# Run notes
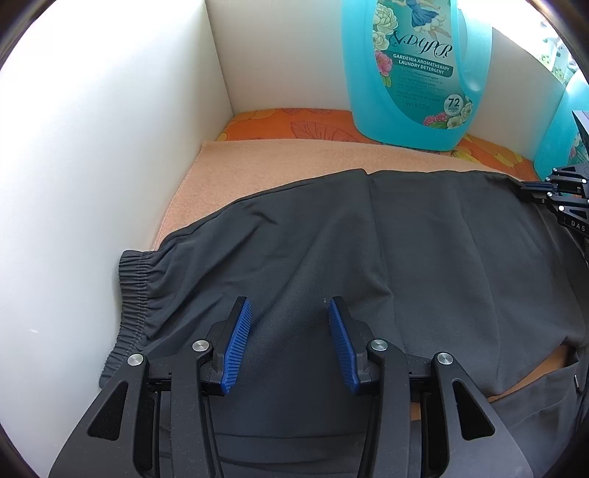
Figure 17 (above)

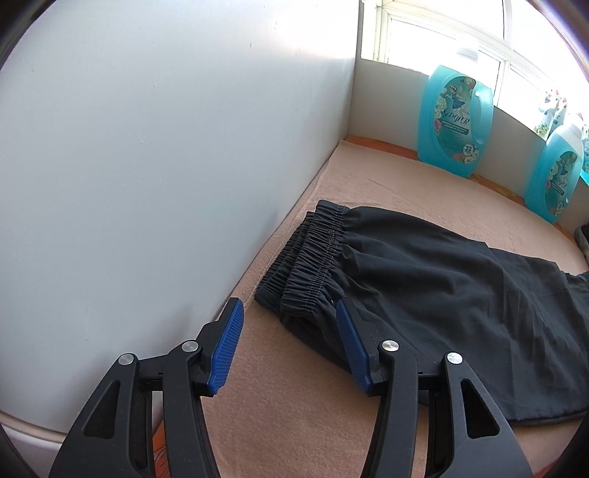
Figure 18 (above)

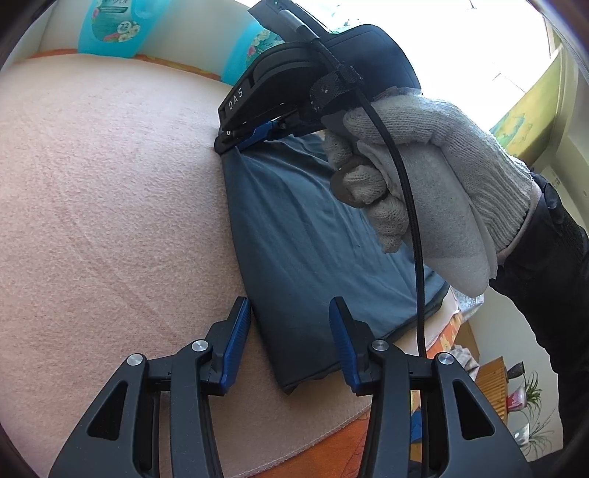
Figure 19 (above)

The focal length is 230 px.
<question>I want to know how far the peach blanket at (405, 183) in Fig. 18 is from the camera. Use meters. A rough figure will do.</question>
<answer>0.32 m</answer>
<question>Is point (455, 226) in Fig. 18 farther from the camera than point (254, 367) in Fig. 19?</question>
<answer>yes</answer>
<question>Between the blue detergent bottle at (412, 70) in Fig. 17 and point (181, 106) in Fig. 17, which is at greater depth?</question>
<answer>point (181, 106) in Fig. 17</answer>
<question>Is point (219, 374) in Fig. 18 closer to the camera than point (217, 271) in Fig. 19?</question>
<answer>yes</answer>
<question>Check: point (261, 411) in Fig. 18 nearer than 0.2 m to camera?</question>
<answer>yes</answer>
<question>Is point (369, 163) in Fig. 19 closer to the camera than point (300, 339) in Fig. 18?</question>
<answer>yes</answer>
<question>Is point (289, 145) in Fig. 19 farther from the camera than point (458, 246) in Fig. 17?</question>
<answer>yes</answer>
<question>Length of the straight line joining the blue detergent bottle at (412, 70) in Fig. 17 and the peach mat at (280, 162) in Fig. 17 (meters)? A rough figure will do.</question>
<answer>0.15 m</answer>
